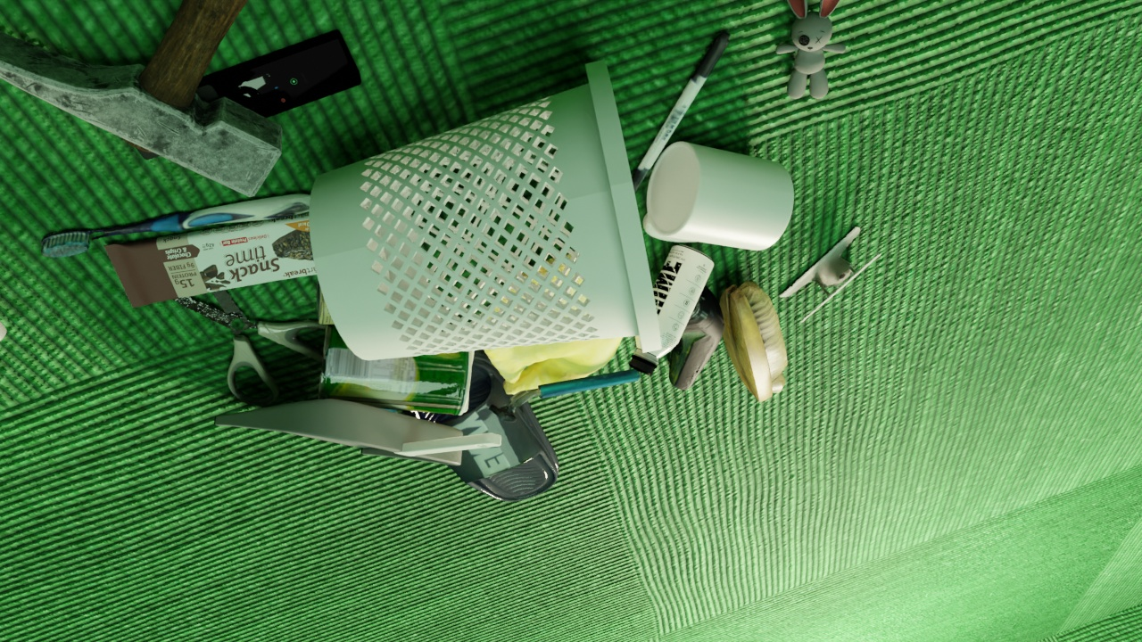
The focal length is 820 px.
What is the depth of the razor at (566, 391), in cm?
74.7
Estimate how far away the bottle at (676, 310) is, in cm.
72.1
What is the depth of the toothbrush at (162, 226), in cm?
57.5
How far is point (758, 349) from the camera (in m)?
0.80
